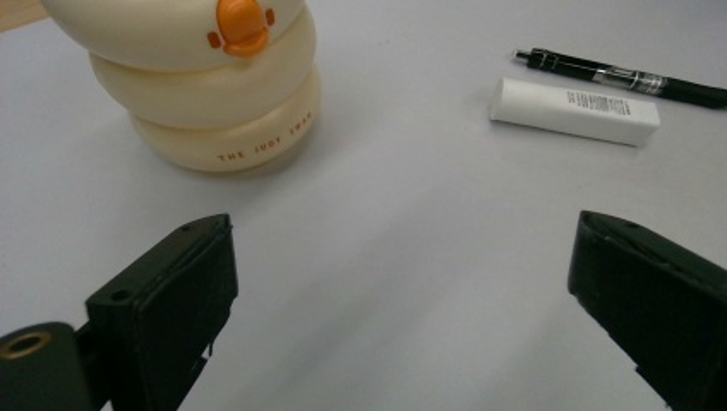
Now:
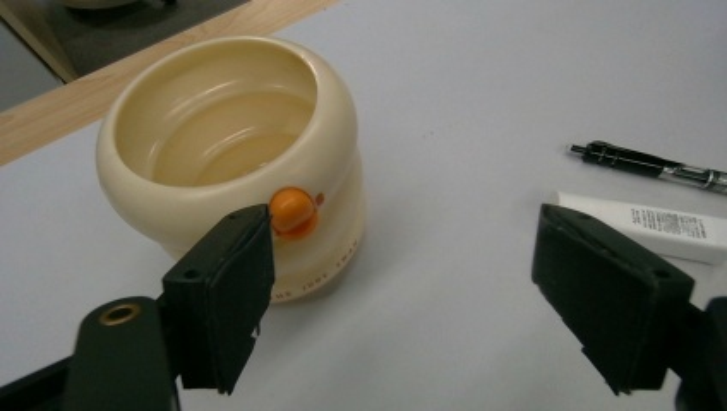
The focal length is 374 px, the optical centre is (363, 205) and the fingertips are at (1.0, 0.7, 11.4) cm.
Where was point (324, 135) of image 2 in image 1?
out of view
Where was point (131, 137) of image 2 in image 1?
out of view
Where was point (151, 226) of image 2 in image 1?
[79, 26]
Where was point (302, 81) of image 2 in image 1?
out of view
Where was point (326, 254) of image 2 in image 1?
[278, 117]
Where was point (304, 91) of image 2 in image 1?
out of view
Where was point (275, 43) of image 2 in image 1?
out of view
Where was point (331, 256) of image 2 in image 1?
[284, 120]
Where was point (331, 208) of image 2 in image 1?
[283, 48]
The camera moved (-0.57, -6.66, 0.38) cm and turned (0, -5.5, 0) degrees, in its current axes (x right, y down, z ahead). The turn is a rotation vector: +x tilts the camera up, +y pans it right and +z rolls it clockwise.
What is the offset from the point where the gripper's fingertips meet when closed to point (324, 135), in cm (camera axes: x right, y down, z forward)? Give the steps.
In image 1: out of view, so can't triangulate
Estimated depth ≈ 13.6 cm
Right of the camera = (x - centre x) × depth / focal length = (324 - 363) × 13.6 / 374 = -1.4 cm
Down from the camera = (y - centre y) × depth / focal length = (135 - 205) × 13.6 / 374 = -2.5 cm
Offset = (right, down, depth) - fingertips = (-1.4, -2.5, 13.6) - (1.0, 0.7, 11.4) = (-2.4, -3.2, 2.2) cm
If I closed now, would that point be between the fingertips? no
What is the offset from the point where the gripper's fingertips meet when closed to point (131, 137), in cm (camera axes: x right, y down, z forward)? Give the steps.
In image 1: out of view, so can't triangulate
Estimated depth ≈ 15.2 cm
Right of the camera ≈ -9.6 cm
Down from the camera ≈ -2.8 cm
Offset = (right, down, depth) - fingertips = (-9.6, -2.8, 15.2) - (1.0, 0.7, 11.4) = (-10.6, -3.5, 3.8) cm
If I closed now, would that point be between the fingertips? no
